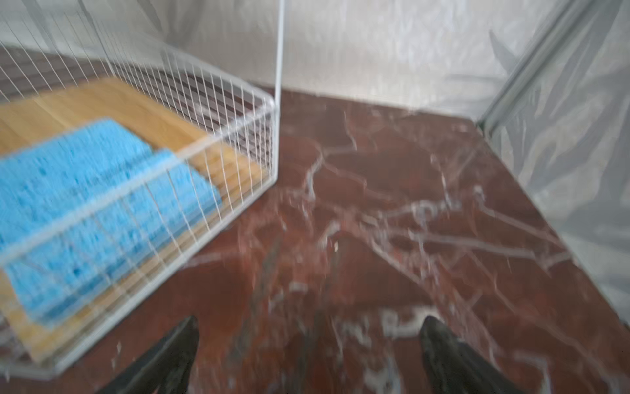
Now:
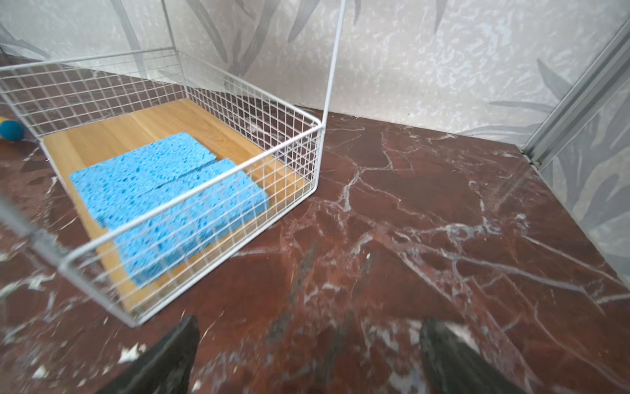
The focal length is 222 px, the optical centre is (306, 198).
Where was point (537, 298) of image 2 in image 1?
[496, 269]
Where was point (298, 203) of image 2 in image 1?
[258, 196]
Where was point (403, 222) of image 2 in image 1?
[370, 206]
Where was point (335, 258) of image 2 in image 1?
[301, 254]
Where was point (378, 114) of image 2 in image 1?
[340, 91]
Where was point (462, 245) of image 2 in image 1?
[428, 224]
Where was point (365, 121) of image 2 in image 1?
[327, 100]
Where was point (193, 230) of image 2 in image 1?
[124, 245]
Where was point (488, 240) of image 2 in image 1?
[451, 216]
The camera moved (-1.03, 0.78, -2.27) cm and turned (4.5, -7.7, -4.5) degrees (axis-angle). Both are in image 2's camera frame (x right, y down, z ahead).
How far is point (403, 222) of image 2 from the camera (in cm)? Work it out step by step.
Same point in image 1: (370, 206)
Lens distortion: small
Corrected for the turn = (370, 206) rotated by (-4.5, 7.7, 4.5) degrees = (403, 231)
Disparity in y = 231 − 222 = 9 px, too small to triangulate
Depth by eye ≈ 24.7 cm
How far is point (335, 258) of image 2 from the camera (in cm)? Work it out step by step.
Same point in image 1: (301, 254)
Lens distortion: small
Corrected for the turn = (301, 254) rotated by (-4.5, 7.7, 4.5) degrees = (326, 274)
Disparity in y = 274 − 258 = 16 px
Pixels from centre = 274 − 198 = 76 px
Depth = (focal length × move down − pixels from centre × move ahead) ÷ disparity = (222 × 0.78 − 76 × (-2.27)) ÷ 16 = (173.16 − (-172.52)) ÷ 16 = 345.68 ÷ 16 = 21.6 cm
